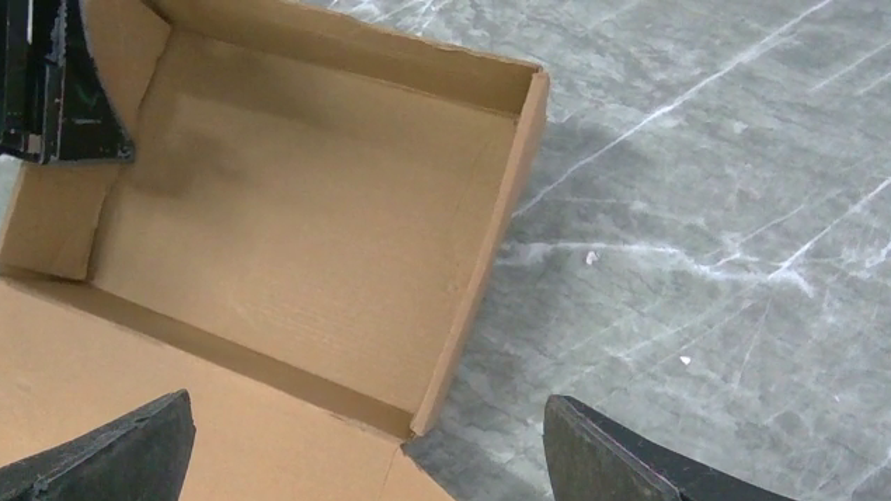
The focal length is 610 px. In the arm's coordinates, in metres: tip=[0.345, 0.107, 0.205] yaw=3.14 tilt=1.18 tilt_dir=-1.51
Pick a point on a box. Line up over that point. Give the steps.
Box: at (250, 270)
Spot straight below the gripper: (425, 464)
Error right in the picture ~ -0.113 m
Error up in the picture ~ 0.127 m
Picture right, in the arm's axes = (cos(yaw), sin(yaw)) = (cos(3.14), sin(3.14)) = (-1.000, 0.002)
Picture up, in the arm's axes = (-sin(yaw), cos(yaw)) = (-0.002, -1.000)
Move = error right * picture right + error up * picture up = -0.113 * (-1.000, 0.002) + 0.127 * (-0.002, -1.000) = (0.113, -0.127) m
Target = tip + move = (0.345, 0.107) + (0.113, -0.127) = (0.458, -0.020) m
Length of the move = sqrt(0.113**2 + (-0.127)**2) = 0.170 m
Already lined up (within 0.02 m)? 0.170 >= 0.02, so no
